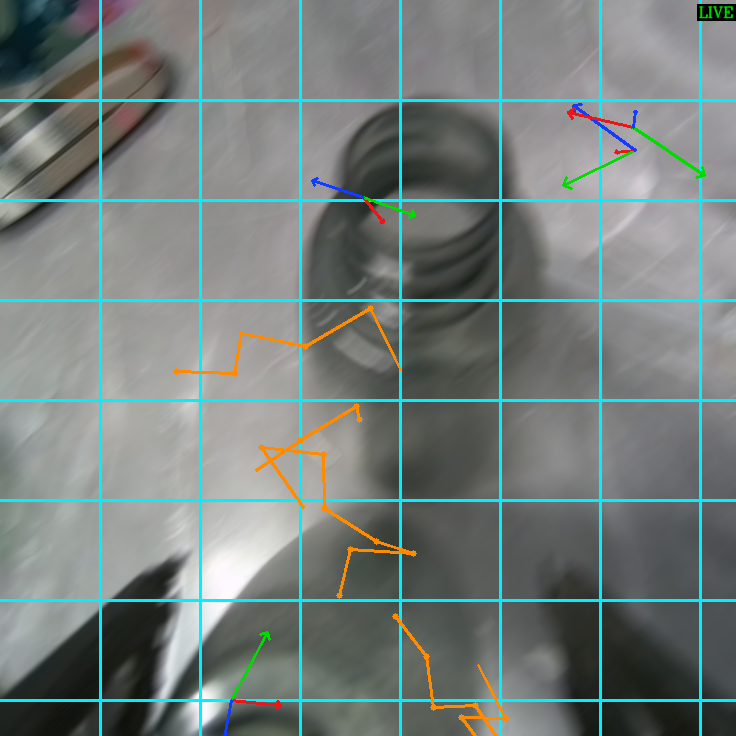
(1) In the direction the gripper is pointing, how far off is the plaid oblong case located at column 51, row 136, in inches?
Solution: 8.5 inches
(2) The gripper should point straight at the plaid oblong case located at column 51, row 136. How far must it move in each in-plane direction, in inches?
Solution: 7.2 inches to the left, then 3.5 inches up
